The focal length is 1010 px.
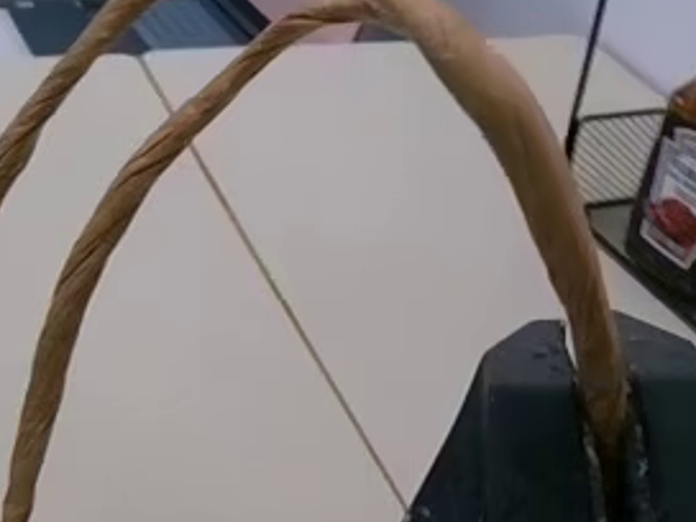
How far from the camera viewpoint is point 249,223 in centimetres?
57.6

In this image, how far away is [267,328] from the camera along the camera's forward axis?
1.639 feet

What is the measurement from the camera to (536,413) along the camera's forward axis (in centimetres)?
7.1

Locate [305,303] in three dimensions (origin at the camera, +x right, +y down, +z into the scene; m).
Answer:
(-0.020, 0.021, 0.518)

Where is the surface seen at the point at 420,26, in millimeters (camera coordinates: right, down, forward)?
(6, -18, 76)

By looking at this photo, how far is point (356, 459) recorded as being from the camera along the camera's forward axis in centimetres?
43.1

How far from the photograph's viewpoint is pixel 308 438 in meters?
0.439

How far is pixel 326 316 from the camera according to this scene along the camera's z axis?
512 millimetres

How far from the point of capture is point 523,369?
0.248 ft

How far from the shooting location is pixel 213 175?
0.616 metres

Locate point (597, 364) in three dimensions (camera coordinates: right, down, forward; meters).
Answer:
(0.019, 0.008, 0.074)

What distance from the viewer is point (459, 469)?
0.233ft
